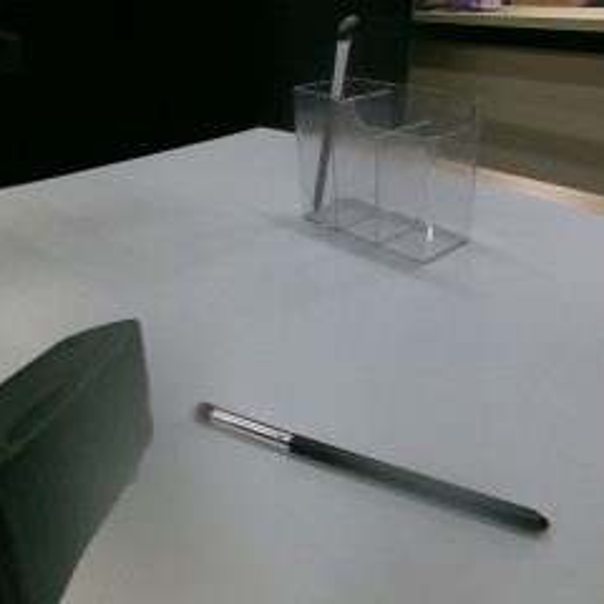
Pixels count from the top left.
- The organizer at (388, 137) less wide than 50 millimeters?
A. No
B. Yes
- A
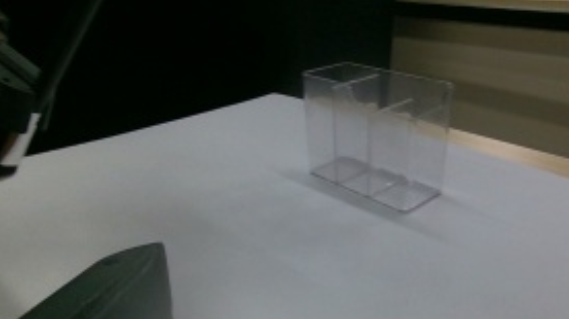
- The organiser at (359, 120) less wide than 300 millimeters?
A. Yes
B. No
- A
